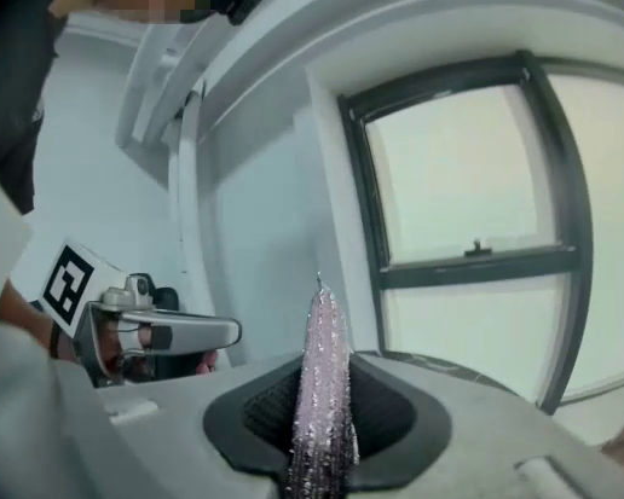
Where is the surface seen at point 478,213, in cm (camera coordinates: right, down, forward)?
(67.6, -16.2, 56.9)

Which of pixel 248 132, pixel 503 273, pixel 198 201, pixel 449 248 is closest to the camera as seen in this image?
pixel 503 273

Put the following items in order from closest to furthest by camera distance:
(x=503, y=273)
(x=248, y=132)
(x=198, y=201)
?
(x=503, y=273), (x=248, y=132), (x=198, y=201)

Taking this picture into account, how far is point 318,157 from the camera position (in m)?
0.561

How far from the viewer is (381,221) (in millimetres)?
749

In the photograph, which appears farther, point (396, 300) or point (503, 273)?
point (396, 300)

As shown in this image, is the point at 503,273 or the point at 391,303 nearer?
the point at 503,273

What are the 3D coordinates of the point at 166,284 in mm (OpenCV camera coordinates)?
(-834, 186, 900)

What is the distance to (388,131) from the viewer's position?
73.4 centimetres

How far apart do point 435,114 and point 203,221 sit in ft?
4.519

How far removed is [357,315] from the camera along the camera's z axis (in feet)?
1.979

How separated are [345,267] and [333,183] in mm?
281

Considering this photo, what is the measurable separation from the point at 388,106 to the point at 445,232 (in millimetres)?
610

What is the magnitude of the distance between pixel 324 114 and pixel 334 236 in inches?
18.88

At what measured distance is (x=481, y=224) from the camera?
565mm

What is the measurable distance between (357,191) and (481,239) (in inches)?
22.63

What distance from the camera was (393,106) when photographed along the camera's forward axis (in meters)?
0.640

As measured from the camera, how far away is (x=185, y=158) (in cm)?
75.0

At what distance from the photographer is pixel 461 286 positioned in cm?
61.5

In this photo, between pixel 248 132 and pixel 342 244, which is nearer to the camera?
pixel 342 244

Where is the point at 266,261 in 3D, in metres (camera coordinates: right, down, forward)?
(-0.192, 0.050, 0.765)

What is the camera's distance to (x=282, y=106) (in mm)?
641

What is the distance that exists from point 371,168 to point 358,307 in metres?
0.591
